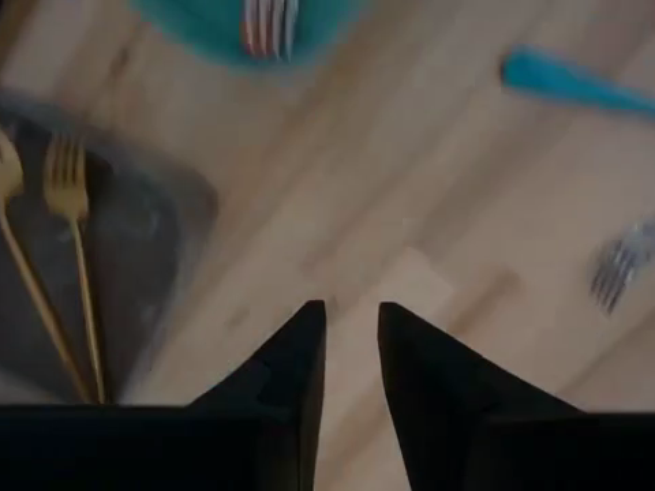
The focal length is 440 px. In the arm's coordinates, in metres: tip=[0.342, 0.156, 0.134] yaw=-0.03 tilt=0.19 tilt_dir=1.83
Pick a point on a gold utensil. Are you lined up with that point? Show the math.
Gold utensil: at (64, 156)
Going straight down, the gripper lands at: (351, 242)
Error right in the image ≈ -0.154 m
Error up in the image ≈ 0.048 m
Image right, in the arm's axes = (cos(yaw), sin(yaw)) = (cos(-0.03), sin(-0.03)) = (1.000, -0.030)
Image up, in the arm's axes = (-sin(yaw), cos(yaw)) = (0.030, 1.000)
Move = error right × image right + error up × image up = -0.154 × (1.000, -0.030) + 0.048 × (0.030, 1.000) = (-0.153, 0.053) m
Goal = tip + move = (0.342, 0.156) + (-0.153, 0.053) = (0.189, 0.209) m
Distance to move = √((-0.153)² + 0.053²) = 0.162 m
Lined up (within 0.02 m)? 0.162 ≥ 0.02, so no
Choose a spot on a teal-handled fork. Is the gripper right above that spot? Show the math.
Teal-handled fork: at (541, 75)
Going straight down, the gripper lands at: (351, 242)
Error right in the image ≈ 0.097 m
Error up in the image ≈ 0.089 m
Image right, in the arm's axes = (cos(yaw), sin(yaw)) = (cos(-0.03), sin(-0.03)) = (1.000, -0.030)
Image up, in the arm's axes = (-sin(yaw), cos(yaw)) = (0.030, 1.000)
Move = error right × image right + error up × image up = 0.097 × (1.000, -0.030) + 0.089 × (0.030, 1.000) = (0.100, 0.086) m
Goal = tip + move = (0.342, 0.156) + (0.100, 0.086) = (0.442, 0.242) m
Distance to move = √(0.100² + 0.086²) = 0.132 m
Lined up (within 0.02 m)? 0.132 ≥ 0.02, so no
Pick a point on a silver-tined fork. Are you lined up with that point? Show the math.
Silver-tined fork: at (629, 253)
Going straight down, the gripper lands at: (351, 242)
Error right in the image ≈ 0.158 m
Error up in the image ≈ -0.005 m
Image right, in the arm's axes = (cos(yaw), sin(yaw)) = (cos(-0.03), sin(-0.03)) = (1.000, -0.030)
Image up, in the arm's axes = (-sin(yaw), cos(yaw)) = (0.030, 1.000)
Move = error right × image right + error up × image up = 0.158 × (1.000, -0.030) + (-0.005) × (0.030, 1.000) = (0.158, -0.010) m
Goal = tip + move = (0.342, 0.156) + (0.158, -0.010) = (0.500, 0.146) m
Distance to move = √(0.158² + (-0.010)²) = 0.158 m
Lined up (within 0.02 m)? 0.158 ≥ 0.02, so no
